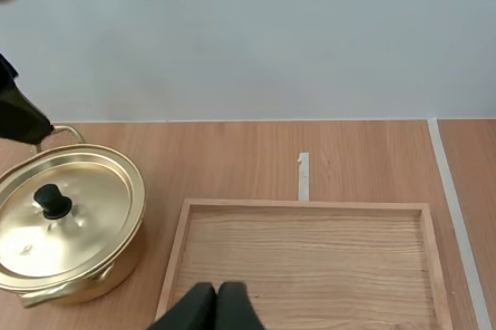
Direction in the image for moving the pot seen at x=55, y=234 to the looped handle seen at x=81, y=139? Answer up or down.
up
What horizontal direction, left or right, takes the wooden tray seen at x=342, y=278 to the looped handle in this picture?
left
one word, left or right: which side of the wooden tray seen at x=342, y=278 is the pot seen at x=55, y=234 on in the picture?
left
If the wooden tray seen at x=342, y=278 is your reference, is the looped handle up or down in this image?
up
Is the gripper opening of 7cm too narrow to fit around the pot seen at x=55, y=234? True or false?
True
